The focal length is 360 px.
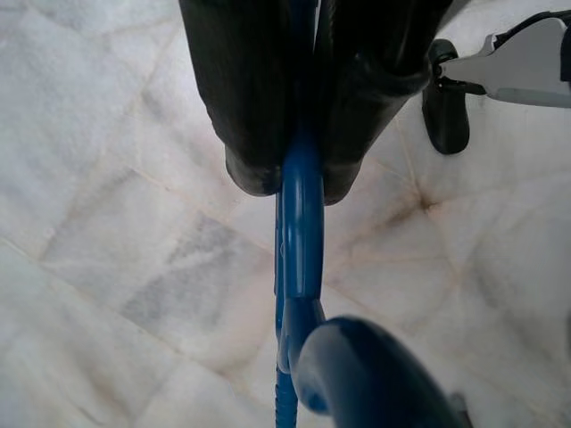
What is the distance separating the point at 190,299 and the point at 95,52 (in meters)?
0.464

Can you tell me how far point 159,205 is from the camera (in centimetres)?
63.2

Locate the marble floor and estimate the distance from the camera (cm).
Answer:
[108, 268], 64.5 cm

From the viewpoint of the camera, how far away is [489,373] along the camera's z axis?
642mm

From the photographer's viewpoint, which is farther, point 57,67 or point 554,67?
point 57,67

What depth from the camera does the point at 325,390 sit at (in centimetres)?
6.3

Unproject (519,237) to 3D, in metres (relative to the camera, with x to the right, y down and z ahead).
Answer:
(0.414, 0.033, 0.626)

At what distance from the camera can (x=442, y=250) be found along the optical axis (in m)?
0.627

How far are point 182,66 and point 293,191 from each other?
62.7 cm

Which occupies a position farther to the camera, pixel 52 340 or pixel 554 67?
pixel 52 340

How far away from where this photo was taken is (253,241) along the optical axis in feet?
2.074

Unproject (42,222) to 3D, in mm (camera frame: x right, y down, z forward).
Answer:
(-443, 6, 643)

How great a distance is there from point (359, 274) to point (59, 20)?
2.250 ft

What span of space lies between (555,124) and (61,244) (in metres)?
0.903

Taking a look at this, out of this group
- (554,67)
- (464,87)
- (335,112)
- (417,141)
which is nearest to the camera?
(335,112)

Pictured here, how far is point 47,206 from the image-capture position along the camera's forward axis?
25.19 inches

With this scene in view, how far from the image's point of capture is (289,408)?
0.126 metres

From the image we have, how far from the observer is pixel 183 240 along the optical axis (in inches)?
25.03
